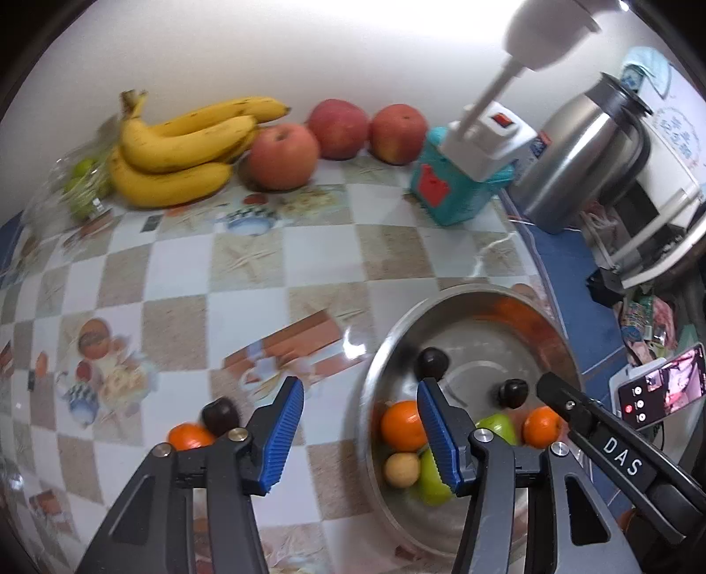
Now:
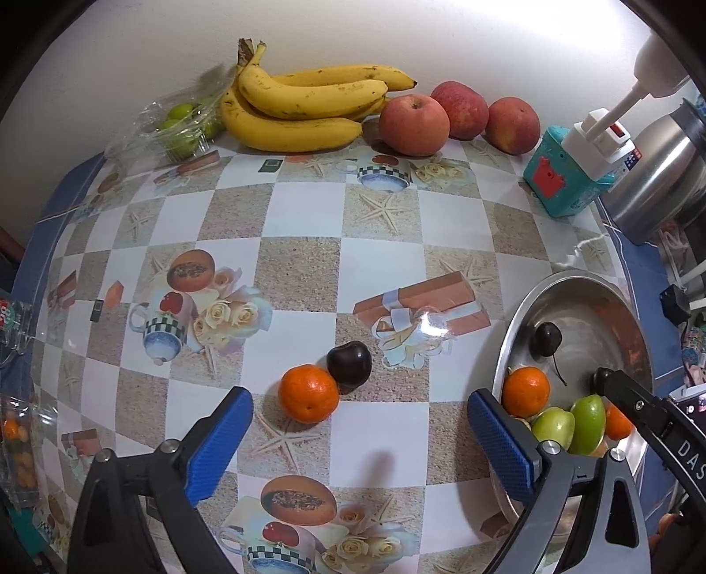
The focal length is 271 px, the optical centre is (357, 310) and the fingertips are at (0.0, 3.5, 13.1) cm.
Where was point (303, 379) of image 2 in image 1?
[181, 437]
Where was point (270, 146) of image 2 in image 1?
[151, 202]
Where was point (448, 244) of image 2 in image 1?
[314, 282]
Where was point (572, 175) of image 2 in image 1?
[455, 179]
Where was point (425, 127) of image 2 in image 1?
[288, 159]
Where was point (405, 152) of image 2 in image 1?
[274, 188]
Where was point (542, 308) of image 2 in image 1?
[427, 331]
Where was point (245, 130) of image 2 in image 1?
[128, 189]
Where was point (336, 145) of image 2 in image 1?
[207, 193]
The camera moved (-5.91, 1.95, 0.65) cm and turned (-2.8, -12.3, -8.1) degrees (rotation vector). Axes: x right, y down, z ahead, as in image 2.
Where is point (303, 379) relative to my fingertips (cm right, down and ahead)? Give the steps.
Same point in image 1: (181, 437)
Lens distortion: too large to triangulate
Estimated depth ≈ 14.6 cm
Right of the camera = (x - centre x) × depth / focal length = (303 - 357) × 14.6 / 271 = -2.9 cm
Down from the camera = (y - centre y) × depth / focal length = (379 - 310) × 14.6 / 271 = 3.7 cm
From the fingertips = (right, down, depth) - fingertips = (-2.9, 3.7, 14.6) - (0.0, 3.5, 13.1) = (-2.9, 0.2, 1.5) cm
Between the fingers? maybe
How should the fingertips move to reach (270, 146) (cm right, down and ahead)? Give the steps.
Same point in image 1: (151, 202)
Lens distortion: too large to triangulate
Estimated depth ≈ 22.9 cm
Right of the camera ≈ -8.9 cm
Down from the camera ≈ -16.7 cm
From the fingertips = (right, down, depth) - fingertips = (-8.9, -16.7, 22.9) - (0.0, 3.5, 13.1) = (-8.9, -20.2, 9.8) cm
Between the fingers? no
